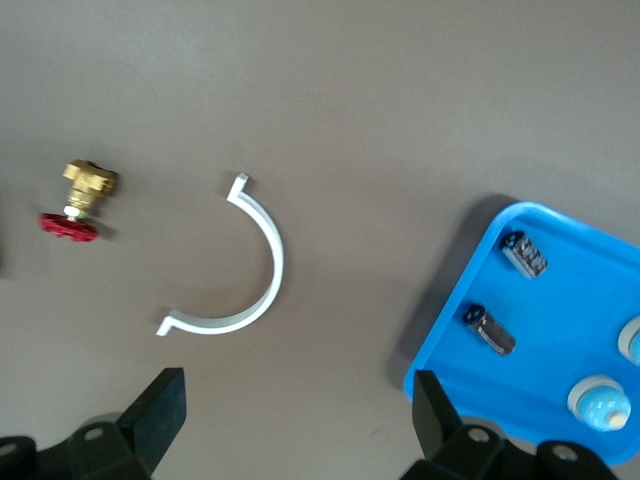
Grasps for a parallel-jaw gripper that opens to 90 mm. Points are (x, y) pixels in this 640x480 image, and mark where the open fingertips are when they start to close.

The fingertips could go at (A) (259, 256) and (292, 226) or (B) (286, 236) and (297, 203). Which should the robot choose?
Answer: A

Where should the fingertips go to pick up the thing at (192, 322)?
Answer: [[259, 283], [283, 295]]

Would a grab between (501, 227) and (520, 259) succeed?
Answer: No

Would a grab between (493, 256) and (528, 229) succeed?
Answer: Yes

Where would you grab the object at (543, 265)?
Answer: [[498, 265], [535, 236]]

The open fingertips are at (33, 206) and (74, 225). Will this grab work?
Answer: No

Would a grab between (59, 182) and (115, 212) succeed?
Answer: Yes

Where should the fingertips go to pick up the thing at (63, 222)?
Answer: [[65, 188], [106, 209]]

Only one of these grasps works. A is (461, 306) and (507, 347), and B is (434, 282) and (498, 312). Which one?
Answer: A

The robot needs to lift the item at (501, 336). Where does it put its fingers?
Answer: [[470, 339], [501, 312]]

